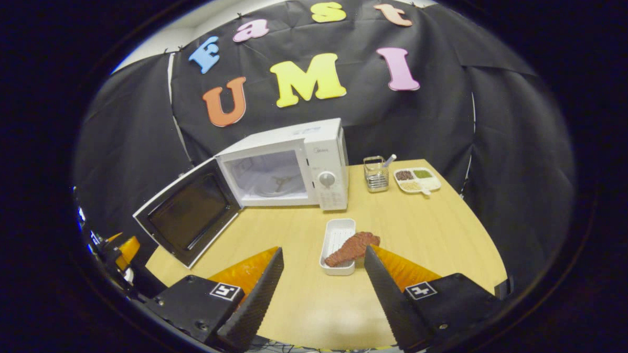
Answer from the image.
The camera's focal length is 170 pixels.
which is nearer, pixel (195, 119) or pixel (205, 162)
Pixel (205, 162) is the nearer one.
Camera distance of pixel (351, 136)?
Pixel (351, 136) sits about 0.808 m away.
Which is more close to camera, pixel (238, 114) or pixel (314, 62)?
Pixel (314, 62).
